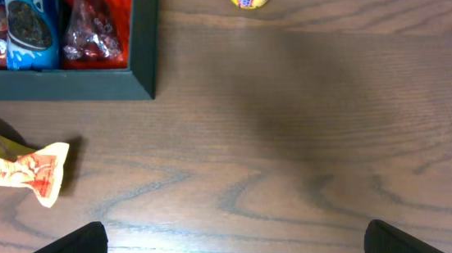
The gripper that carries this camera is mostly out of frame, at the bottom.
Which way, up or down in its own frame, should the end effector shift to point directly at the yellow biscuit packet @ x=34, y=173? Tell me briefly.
Move the gripper down.

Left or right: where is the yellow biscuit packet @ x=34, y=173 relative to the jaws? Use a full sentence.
To bring the tool in line with the yellow biscuit packet @ x=34, y=173, nudge it left.

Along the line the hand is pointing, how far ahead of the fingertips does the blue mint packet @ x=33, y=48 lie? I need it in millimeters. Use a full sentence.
To be level with the blue mint packet @ x=33, y=48, the gripper must still advance 184 mm.

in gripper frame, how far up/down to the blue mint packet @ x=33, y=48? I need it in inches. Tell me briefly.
Move the gripper 2.0 in up.

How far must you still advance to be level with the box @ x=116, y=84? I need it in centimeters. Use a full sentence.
Ignoring sideways offset, the box @ x=116, y=84 is ahead of the fingertips along the approach axis by 18.8 cm.

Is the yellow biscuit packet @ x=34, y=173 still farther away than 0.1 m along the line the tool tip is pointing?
yes

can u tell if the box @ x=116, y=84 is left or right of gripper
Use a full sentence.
Horizontally, the box @ x=116, y=84 is offset from the gripper to the left.

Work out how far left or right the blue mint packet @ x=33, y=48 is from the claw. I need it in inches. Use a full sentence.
The side offset from the fingertips to the blue mint packet @ x=33, y=48 works out to 7.3 in to the left.

